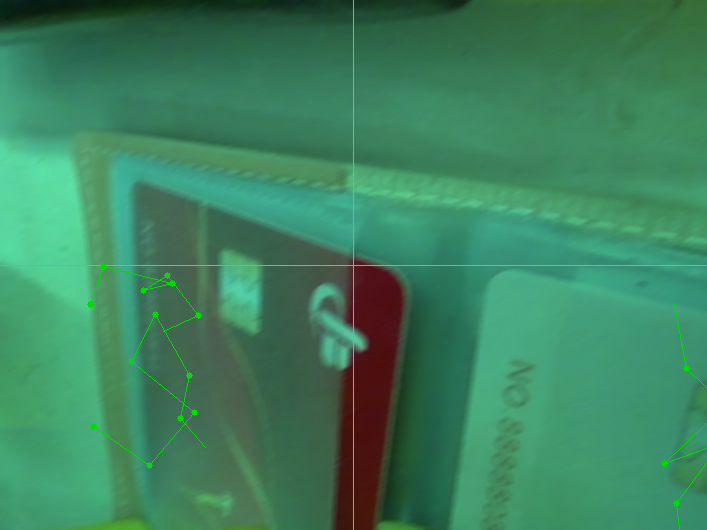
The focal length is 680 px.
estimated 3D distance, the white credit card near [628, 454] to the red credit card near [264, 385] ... 5.1 centimeters
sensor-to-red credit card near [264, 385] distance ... 10.2 centimeters
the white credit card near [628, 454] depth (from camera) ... 7.5 centimeters
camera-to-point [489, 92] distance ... 8.5 centimeters
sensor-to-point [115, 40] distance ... 12.4 centimeters
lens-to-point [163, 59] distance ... 11.7 centimeters
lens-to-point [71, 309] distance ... 14.7 centimeters
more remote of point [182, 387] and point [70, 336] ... point [70, 336]
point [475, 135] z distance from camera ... 8.6 centimeters
